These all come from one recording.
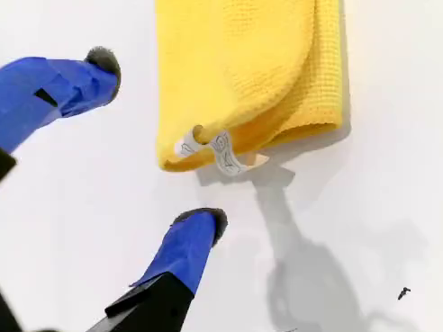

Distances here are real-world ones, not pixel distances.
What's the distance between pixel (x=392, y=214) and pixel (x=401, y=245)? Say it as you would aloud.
One centimetre.
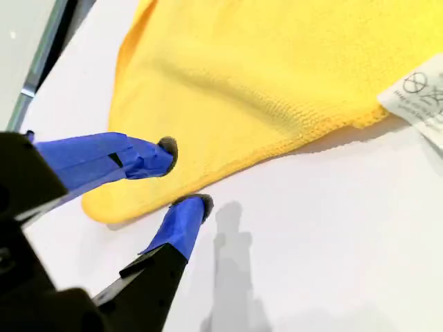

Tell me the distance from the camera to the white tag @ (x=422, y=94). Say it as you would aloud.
Eleven centimetres.
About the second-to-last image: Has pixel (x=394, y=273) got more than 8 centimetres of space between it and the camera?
Yes.
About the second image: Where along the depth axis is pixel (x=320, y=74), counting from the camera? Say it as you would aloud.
Fifteen centimetres.
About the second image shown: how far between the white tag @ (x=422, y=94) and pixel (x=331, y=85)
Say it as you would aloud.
Four centimetres.
